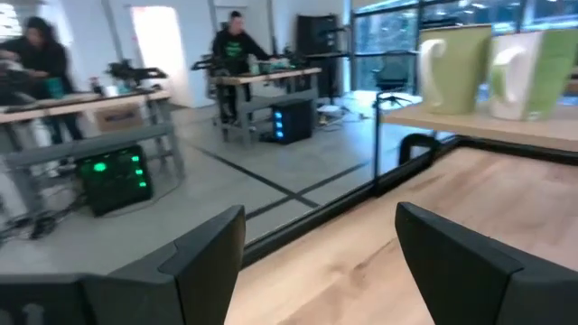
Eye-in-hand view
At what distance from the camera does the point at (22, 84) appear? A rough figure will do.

Measured from the camera, the point at (22, 84) is 217 centimeters away.

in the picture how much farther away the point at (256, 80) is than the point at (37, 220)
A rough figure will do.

The distance from the camera to the point at (256, 80) exceeds that to the point at (37, 220) by 99 centimeters.

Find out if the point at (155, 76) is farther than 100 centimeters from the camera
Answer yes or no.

yes

